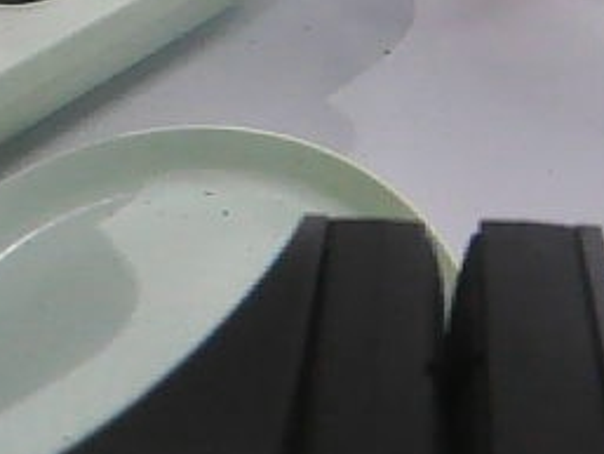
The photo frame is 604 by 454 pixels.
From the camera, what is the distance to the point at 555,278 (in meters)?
0.10

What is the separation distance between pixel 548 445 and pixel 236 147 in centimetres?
34.4

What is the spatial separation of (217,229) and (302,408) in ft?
1.08

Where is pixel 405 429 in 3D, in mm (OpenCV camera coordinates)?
(7, 14, 85)

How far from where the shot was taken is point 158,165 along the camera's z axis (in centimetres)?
42.2

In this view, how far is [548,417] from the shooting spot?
8.4 centimetres

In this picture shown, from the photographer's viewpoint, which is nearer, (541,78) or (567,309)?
(567,309)

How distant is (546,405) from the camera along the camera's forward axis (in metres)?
0.09

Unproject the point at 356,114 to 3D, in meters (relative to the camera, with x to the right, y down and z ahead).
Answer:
(0.021, -0.044, 0.454)

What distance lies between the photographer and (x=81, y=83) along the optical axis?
415 millimetres

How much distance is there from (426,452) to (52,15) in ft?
1.11

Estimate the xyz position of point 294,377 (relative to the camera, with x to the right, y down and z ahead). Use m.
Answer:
(0.000, 0.011, 0.088)

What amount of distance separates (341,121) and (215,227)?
7.1 cm

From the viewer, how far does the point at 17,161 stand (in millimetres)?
435

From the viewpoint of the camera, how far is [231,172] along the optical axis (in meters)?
0.42

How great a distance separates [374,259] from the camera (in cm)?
10.7

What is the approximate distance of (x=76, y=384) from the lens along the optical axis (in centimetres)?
38.2

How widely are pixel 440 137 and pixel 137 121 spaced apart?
4.57 inches
